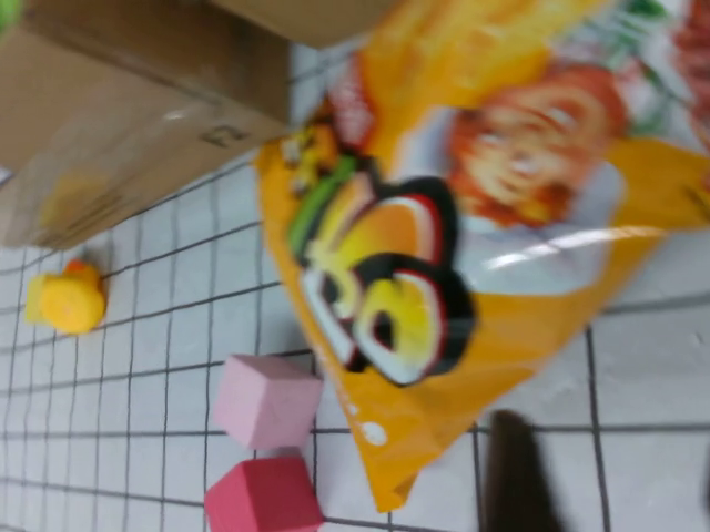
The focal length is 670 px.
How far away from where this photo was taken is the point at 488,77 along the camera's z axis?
0.17m

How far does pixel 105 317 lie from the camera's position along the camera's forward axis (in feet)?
1.60

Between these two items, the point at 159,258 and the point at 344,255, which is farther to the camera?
the point at 159,258

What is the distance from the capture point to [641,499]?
214 millimetres

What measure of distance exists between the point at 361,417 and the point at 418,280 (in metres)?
0.07

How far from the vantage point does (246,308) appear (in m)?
0.38

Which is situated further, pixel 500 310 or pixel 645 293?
pixel 645 293

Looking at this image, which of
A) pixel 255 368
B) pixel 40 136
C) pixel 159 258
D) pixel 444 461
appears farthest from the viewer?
pixel 159 258

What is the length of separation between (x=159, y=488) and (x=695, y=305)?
322mm

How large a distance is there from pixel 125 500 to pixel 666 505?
0.34 m

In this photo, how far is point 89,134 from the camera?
363 mm

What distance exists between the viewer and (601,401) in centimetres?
22.8

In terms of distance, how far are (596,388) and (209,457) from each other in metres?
0.23

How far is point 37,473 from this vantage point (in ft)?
1.74

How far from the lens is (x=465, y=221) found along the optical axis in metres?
0.17

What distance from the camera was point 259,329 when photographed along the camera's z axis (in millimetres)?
366

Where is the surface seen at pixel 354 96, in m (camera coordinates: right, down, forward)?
(0.000, -0.062, 0.227)

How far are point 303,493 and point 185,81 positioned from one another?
0.686 feet

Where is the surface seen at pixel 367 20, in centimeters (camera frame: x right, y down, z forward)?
(0.7, -13.3, 34.5)

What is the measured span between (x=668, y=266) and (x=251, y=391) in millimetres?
181

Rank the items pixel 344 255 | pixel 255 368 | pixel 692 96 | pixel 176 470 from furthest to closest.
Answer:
pixel 176 470 > pixel 255 368 > pixel 344 255 > pixel 692 96

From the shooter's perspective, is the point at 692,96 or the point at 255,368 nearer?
the point at 692,96

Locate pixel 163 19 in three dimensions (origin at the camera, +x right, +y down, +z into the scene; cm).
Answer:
(-9.2, -12.7, 32.9)
